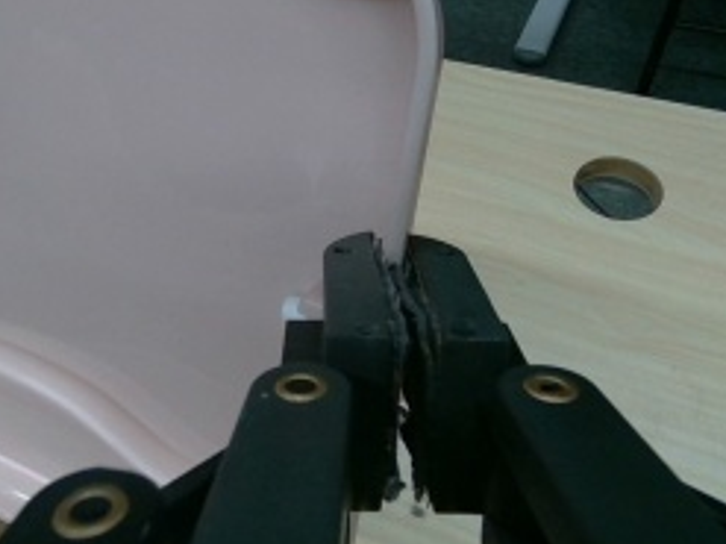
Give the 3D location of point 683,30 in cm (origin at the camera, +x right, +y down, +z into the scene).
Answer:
(69.2, -52.2, 138.7)

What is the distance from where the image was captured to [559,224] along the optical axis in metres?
0.366

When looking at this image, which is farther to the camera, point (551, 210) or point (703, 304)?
point (551, 210)

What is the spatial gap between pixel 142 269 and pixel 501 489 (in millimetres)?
122

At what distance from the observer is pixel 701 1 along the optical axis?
56.74 inches

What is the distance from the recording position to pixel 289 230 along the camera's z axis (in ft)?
0.467

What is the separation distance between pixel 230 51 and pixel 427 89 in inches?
2.31

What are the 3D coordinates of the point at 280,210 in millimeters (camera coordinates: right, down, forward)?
(-19, -14, 142)

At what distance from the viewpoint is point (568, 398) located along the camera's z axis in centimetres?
7.0

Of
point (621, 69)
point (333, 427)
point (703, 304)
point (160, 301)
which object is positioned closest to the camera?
point (333, 427)

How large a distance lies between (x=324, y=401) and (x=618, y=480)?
2.9 cm

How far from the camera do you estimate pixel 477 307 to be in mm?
83

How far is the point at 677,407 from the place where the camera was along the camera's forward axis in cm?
30.3

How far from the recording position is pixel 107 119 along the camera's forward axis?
0.522ft

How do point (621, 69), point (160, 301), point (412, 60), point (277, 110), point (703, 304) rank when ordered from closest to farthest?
point (412, 60) < point (277, 110) < point (160, 301) < point (703, 304) < point (621, 69)

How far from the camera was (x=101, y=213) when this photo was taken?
0.167 m

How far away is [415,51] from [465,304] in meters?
0.049

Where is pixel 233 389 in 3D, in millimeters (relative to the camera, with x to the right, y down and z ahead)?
(-34, 31, 167)

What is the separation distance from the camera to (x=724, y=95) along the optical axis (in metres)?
1.274

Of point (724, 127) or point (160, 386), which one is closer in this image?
point (160, 386)

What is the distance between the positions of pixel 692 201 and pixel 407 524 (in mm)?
241

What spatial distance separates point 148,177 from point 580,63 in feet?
4.519

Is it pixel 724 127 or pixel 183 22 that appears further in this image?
pixel 724 127
